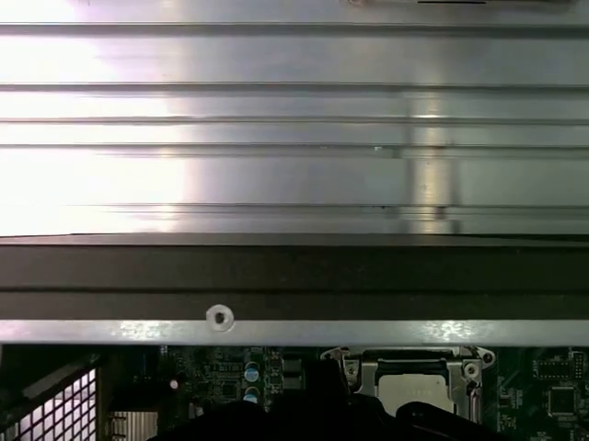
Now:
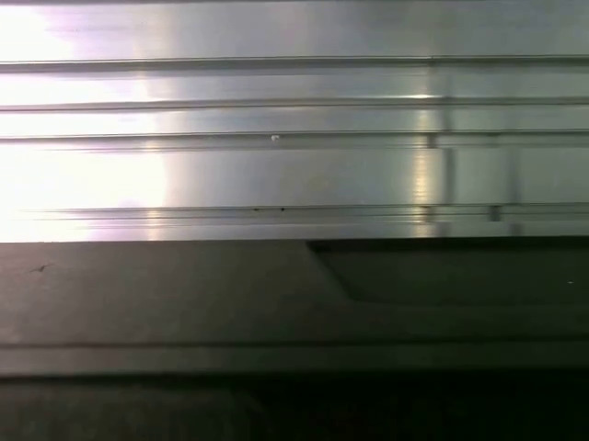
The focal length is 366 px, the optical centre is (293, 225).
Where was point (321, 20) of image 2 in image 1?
[422, 54]
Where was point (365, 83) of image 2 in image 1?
[455, 105]
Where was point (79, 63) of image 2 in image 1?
[221, 84]
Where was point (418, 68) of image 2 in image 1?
[498, 94]
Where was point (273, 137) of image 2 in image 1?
[375, 148]
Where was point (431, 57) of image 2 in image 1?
[509, 86]
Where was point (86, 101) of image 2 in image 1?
[225, 115]
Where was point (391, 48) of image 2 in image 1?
[478, 78]
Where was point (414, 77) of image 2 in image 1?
[494, 102]
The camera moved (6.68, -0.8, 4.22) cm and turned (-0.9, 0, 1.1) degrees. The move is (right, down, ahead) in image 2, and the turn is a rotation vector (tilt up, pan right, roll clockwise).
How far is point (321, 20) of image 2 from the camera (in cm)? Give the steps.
Same point in image 1: (422, 54)
Lens distortion: small
Corrected for the turn = (422, 54) rotated by (0.9, 0, -1.1) degrees = (420, 44)
Parallax in x = 420 - 321 = 99 px
Pixels from centre = 420 - 293 = 127 px
Depth = (focal length * move right - pixels from centre * move ahead) / parallax = (366 * 6.68 - 127 * 4.22) / 99 = (2444.88 - 535.94) / 99 = 1908.94 / 99 = 19.3 cm
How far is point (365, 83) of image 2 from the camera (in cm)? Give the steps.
Same point in image 1: (455, 105)
Lens distortion: small
Corrected for the turn = (455, 105) rotated by (0.9, 0, -1.1) degrees = (453, 95)
Parallax in x = 453 - 365 = 88 px
Pixels from centre = 453 - 293 = 160 px
Depth = (focal length * move right - pixels from centre * move ahead) / parallax = (366 * 6.68 - 160 * 4.22) / 88 = (2444.88 - 675.2) / 88 = 1769.68 / 88 = 20.1 cm
